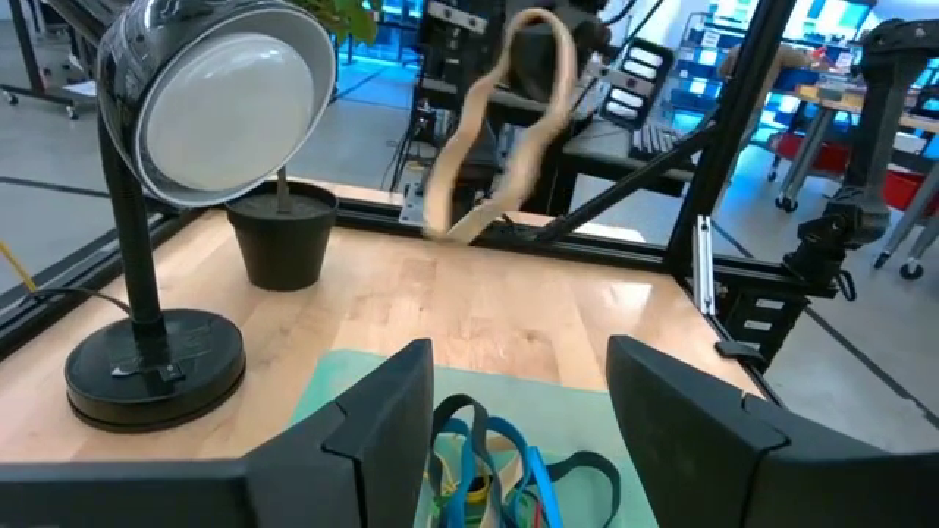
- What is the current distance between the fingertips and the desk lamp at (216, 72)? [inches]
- 8.1 inches
